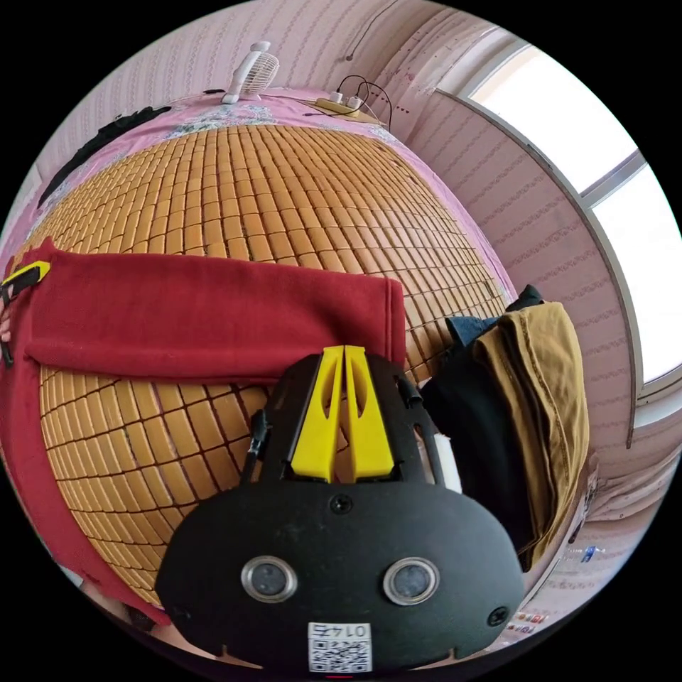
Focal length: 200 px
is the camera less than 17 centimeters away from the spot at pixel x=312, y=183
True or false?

False.

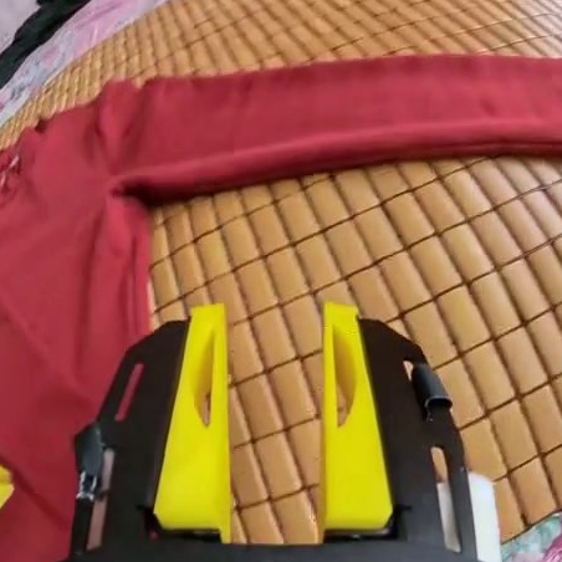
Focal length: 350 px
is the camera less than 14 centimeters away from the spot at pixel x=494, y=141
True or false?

False.

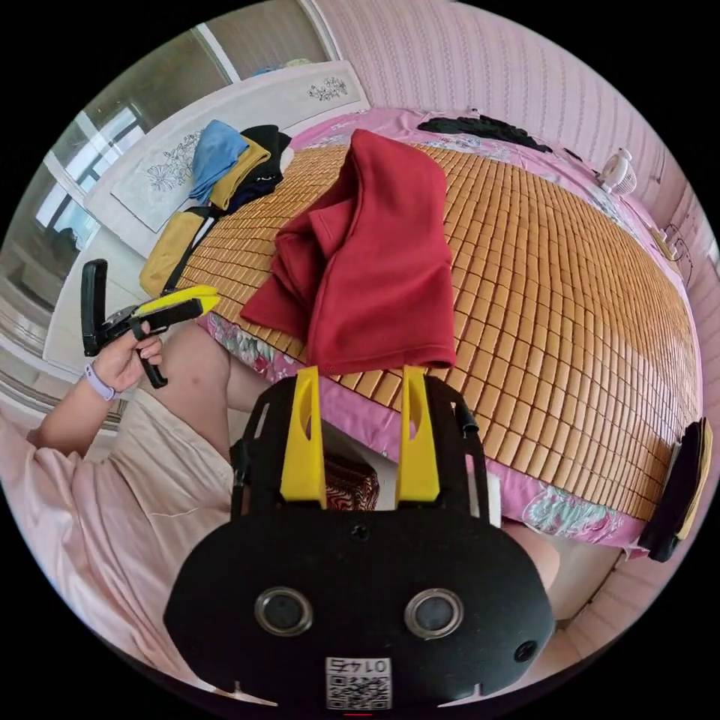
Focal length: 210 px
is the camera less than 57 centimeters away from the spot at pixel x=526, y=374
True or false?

True.

